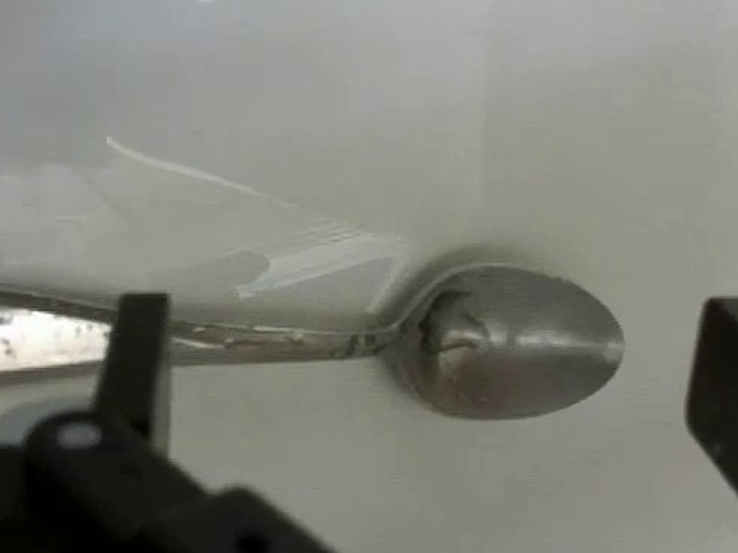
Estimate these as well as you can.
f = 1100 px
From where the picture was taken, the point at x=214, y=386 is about 25 cm away.
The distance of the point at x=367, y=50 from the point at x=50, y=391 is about 11 cm.
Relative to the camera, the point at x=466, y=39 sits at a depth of 28 cm.
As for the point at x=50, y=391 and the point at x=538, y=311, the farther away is the point at x=538, y=311.
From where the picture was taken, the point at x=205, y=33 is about 23 cm away.
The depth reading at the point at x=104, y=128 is 22 cm.
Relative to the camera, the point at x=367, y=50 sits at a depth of 26 cm.
